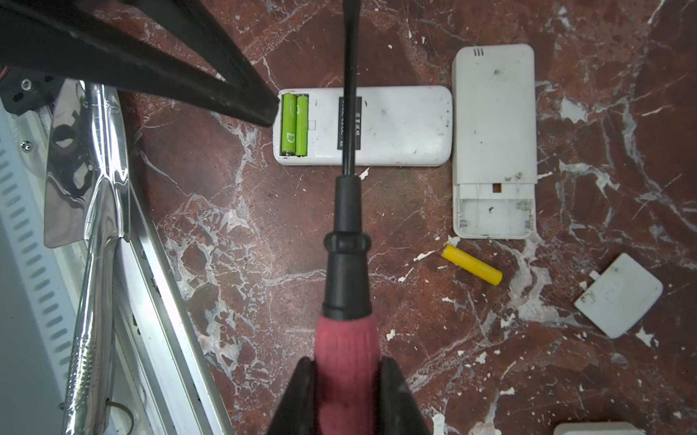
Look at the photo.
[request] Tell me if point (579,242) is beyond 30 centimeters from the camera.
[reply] No
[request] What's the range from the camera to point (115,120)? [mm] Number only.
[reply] 235
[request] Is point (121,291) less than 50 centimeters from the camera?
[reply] Yes
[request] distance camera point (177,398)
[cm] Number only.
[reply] 24.4
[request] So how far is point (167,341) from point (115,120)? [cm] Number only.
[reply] 18.0
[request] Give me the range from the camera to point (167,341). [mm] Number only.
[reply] 245
